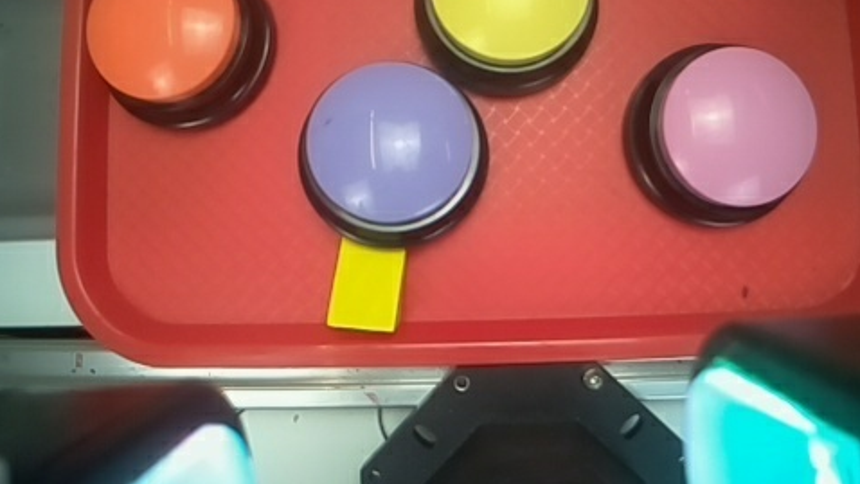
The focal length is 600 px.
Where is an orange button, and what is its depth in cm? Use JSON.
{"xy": [168, 27], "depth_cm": 25.3}
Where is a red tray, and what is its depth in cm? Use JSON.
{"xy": [114, 268], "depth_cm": 28.0}
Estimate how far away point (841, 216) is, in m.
0.292
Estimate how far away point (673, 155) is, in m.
0.256
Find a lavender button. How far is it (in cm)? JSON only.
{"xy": [389, 146], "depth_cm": 25.2}
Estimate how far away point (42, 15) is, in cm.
28.9
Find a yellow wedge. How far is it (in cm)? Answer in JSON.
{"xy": [367, 288], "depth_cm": 26.8}
